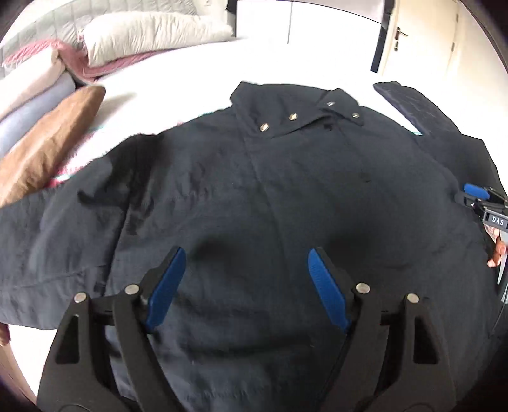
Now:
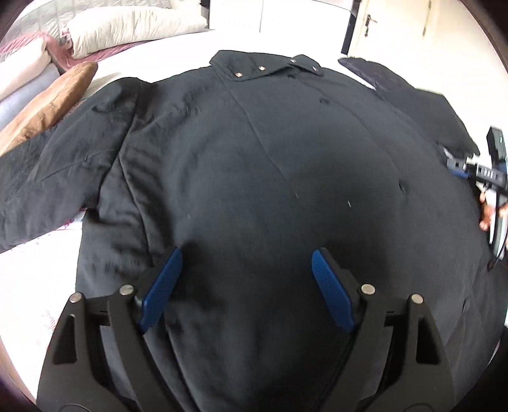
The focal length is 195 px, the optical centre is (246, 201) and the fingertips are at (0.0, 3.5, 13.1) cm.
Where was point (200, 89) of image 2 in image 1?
[213, 154]
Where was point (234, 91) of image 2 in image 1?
[256, 159]
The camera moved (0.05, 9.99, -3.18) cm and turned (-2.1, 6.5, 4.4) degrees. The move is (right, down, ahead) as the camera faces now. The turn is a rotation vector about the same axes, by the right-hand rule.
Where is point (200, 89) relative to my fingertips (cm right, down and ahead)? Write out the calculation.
Same point in image 1: (213, 154)
Lens distortion: too large to triangulate
Estimated depth ≈ 22.6 cm
Right of the camera ≈ -6.3 cm
Down from the camera ≈ -15.0 cm
From the fingertips = (right, down, depth) − fingertips = (-6.3, -15.0, 22.6) − (0.0, 3.5, 13.1) = (-6.3, -18.5, 9.5) cm
Is that point where the fingertips would close? no
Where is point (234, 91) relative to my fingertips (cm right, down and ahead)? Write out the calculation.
Same point in image 1: (256, 159)
Lens distortion: too large to triangulate
Estimated depth ≈ 22.7 cm
Right of the camera ≈ -1.6 cm
Down from the camera ≈ -14.4 cm
From the fingertips = (right, down, depth) − fingertips = (-1.6, -14.4, 22.7) − (0.0, 3.5, 13.1) = (-1.6, -17.9, 9.6) cm
Is that point where the fingertips would close? no
